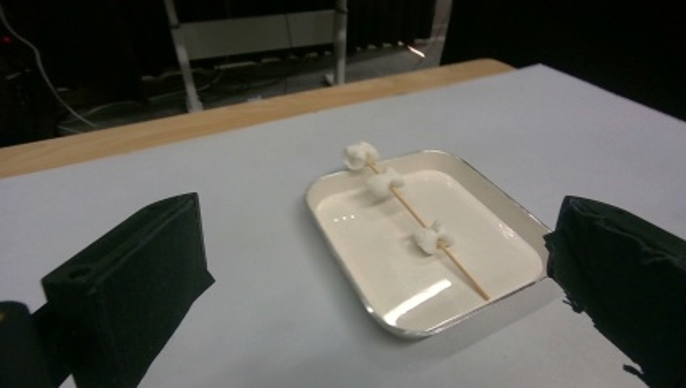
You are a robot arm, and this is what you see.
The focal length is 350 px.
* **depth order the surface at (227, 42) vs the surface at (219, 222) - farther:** the surface at (227, 42)
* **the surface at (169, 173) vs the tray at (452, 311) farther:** the surface at (169, 173)
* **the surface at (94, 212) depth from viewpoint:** 28 centimeters
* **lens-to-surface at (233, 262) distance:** 24 centimeters
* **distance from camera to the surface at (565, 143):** 38 centimeters
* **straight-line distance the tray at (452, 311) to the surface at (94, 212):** 28 centimeters
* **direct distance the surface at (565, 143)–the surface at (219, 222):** 36 centimeters
